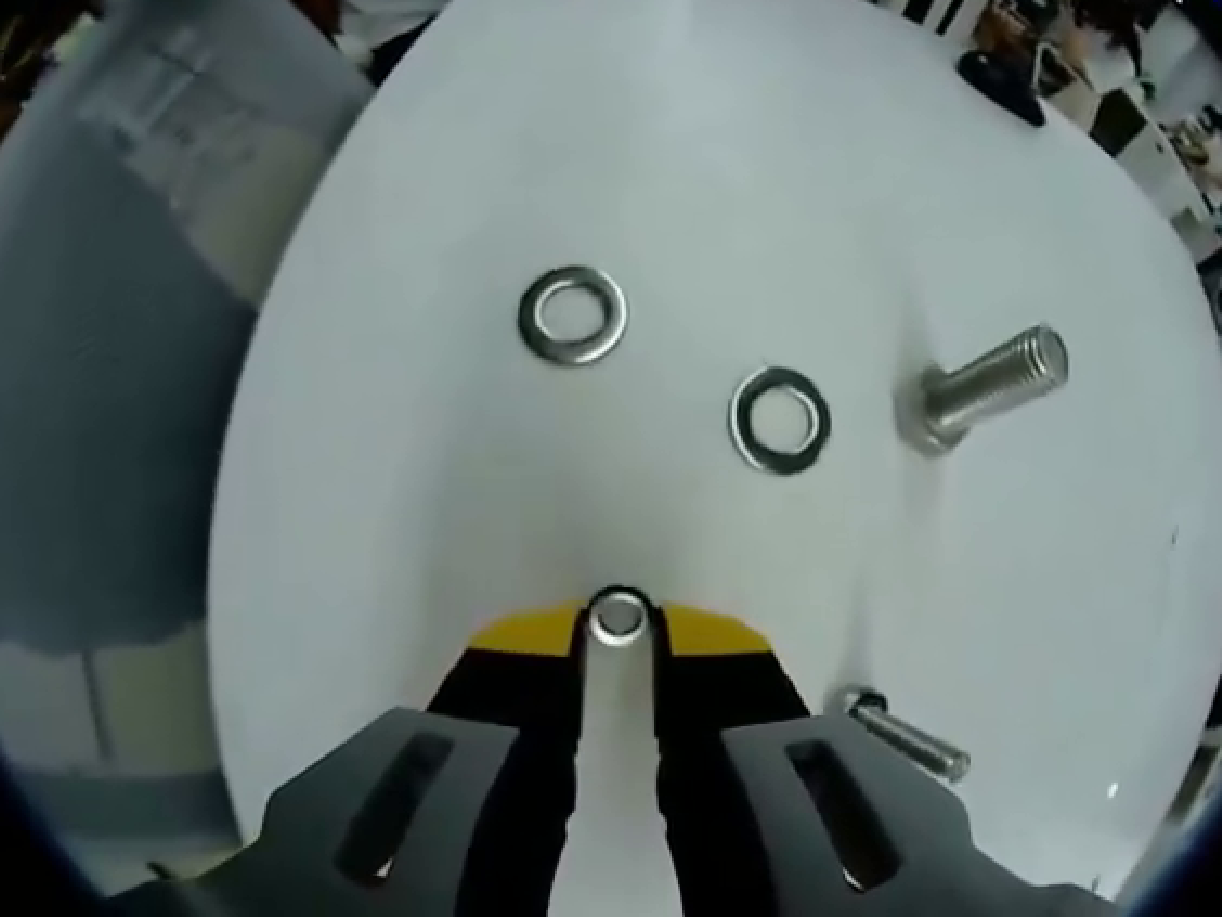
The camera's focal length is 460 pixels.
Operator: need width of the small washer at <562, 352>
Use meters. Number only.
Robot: 0.04
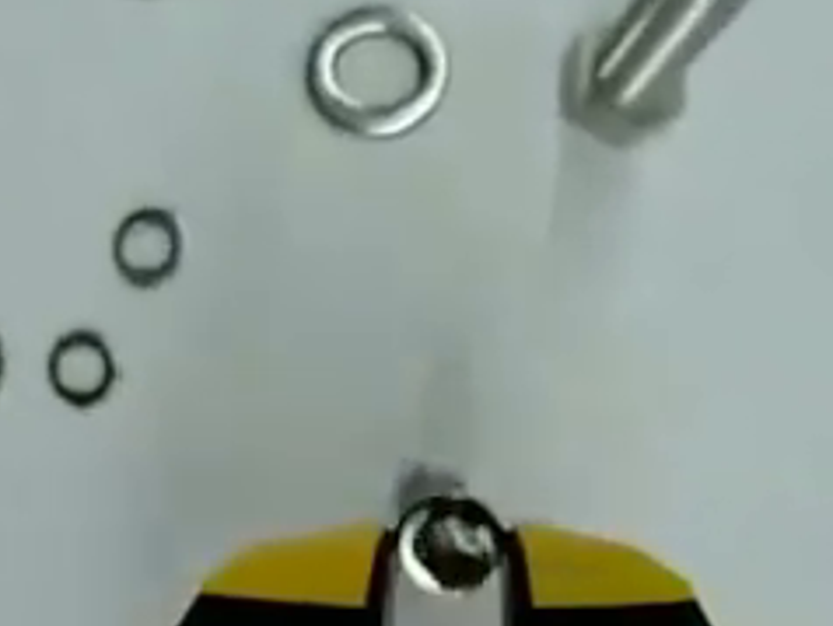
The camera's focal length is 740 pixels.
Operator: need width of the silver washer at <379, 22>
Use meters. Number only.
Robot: 0.03
